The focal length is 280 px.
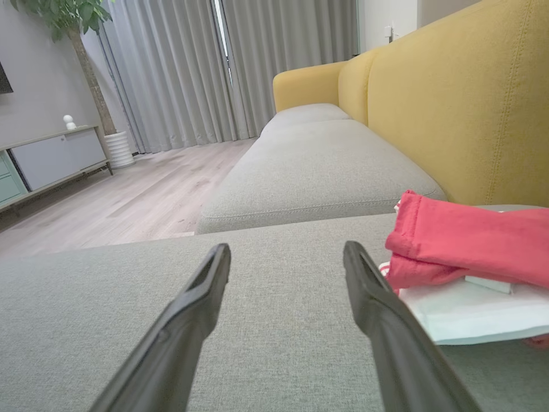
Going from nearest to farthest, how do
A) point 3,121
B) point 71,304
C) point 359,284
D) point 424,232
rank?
point 359,284 → point 424,232 → point 71,304 → point 3,121

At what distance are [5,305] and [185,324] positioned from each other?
1.358 feet

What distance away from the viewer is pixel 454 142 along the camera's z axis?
572mm

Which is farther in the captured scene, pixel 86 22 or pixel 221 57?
pixel 221 57

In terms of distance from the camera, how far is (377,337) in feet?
0.24

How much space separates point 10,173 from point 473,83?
256.8cm

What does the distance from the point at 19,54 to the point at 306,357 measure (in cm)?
344.9

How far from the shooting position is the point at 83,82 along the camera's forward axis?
3.13 meters

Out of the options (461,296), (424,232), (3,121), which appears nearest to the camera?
(461,296)

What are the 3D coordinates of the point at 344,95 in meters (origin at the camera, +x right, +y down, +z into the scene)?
(0.516, -0.810, 2.119)

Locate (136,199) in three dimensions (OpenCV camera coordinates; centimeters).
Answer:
(-96.1, -4.4, 200.6)

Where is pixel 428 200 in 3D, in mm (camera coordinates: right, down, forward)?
(140, -5, 251)

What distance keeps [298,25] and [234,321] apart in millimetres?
3668

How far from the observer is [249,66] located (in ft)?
11.31

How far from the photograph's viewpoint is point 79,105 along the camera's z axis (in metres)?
3.05

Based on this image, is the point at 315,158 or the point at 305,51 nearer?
the point at 315,158

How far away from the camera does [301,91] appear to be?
2670mm

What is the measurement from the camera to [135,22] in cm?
339.6

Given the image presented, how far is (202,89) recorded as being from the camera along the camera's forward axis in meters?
3.60

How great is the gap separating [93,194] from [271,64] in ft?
7.79

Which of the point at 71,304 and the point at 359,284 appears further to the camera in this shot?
the point at 71,304

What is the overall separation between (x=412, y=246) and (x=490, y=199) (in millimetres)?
439

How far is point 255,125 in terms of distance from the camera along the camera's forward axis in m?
3.69
